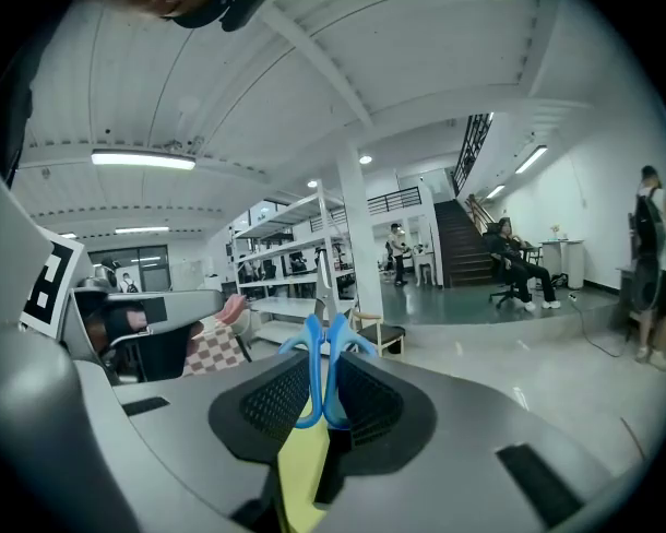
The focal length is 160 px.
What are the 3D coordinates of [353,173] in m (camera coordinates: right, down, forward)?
(0.244, -1.112, 1.797)

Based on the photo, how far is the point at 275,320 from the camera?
2.949m

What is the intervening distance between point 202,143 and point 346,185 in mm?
1833

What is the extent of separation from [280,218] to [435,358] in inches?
93.99

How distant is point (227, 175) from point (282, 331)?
2.461m

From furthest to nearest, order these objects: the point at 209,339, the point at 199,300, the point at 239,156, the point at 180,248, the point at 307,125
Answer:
the point at 180,248 → the point at 239,156 → the point at 307,125 → the point at 209,339 → the point at 199,300

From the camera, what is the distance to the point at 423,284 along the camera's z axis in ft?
11.638

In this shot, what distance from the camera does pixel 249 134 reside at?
4.981 feet

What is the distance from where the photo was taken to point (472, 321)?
4.800 feet

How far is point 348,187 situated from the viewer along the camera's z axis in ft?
6.042

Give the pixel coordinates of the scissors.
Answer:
(314, 368)

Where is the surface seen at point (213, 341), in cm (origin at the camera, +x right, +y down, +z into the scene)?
(-89.8, 56.4, 100.3)

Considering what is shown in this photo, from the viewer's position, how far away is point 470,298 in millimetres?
2082

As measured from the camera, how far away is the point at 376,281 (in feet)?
6.057

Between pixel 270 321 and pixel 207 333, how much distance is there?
2034mm

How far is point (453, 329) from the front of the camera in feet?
4.905

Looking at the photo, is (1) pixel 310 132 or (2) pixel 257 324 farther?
(2) pixel 257 324

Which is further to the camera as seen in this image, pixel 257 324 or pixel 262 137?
pixel 257 324
